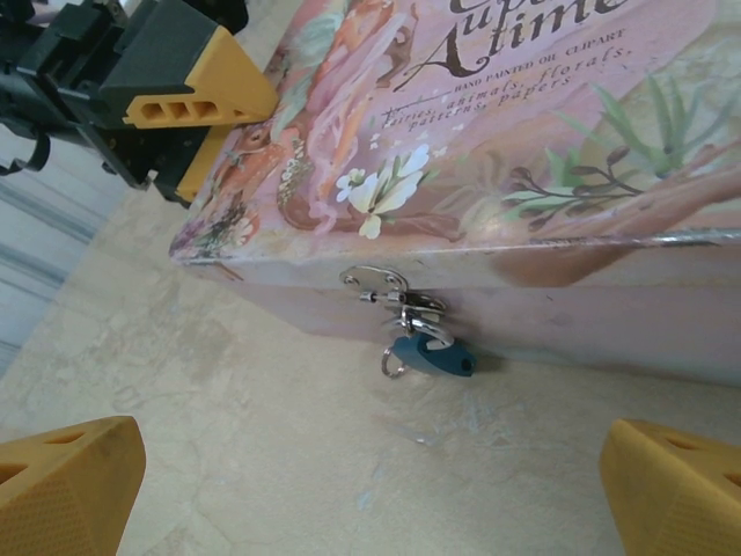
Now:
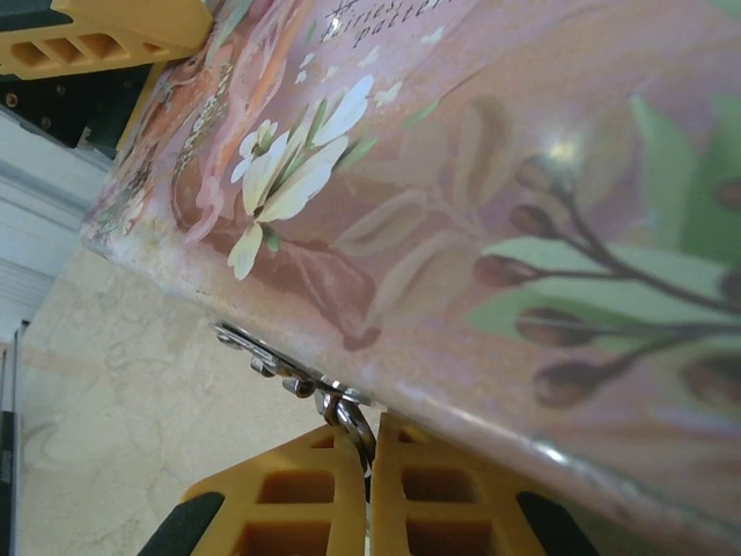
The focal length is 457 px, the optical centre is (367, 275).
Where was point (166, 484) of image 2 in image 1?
[212, 490]
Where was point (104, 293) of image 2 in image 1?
[98, 347]
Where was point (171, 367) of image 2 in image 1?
[199, 394]
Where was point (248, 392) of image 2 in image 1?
[289, 396]
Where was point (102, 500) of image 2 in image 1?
[134, 525]
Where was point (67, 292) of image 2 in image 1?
[43, 354]
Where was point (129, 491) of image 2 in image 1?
[167, 508]
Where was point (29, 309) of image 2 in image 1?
out of view
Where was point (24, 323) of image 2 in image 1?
out of view
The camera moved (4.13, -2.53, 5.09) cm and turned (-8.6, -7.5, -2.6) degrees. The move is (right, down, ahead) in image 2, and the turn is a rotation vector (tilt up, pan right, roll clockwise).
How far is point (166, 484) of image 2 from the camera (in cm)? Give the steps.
Same point in image 1: (212, 490)
Lens distortion: small
Without the rotation = (212, 490) rotated by (8.6, 7.5, 2.6) degrees = (276, 400)
Parallax in x = 276 - 166 = 110 px
Pixels from centre = 276 - 367 = -91 px
Depth = (focal length * move right - pixels from centre * move ahead) / parallax = (457 * 4.13 - (-91) * 5.09) / 110 = (1887.41 - (-463.19)) / 110 = 2350.6 / 110 = 21.4 cm
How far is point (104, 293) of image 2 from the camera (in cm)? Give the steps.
Same point in image 1: (98, 347)
Lens distortion: small
Without the rotation = (98, 347) rotated by (8.6, 7.5, 2.6) degrees = (174, 265)
Parallax in x = 174 - 104 = 70 px
Pixels from centre = 174 - 367 = -193 px
Depth = (focal length * move right - pixels from centre * move ahead) / parallax = (457 * 4.13 - (-193) * 5.09) / 70 = (1887.41 - (-982.37)) / 70 = 2869.78 / 70 = 41.0 cm
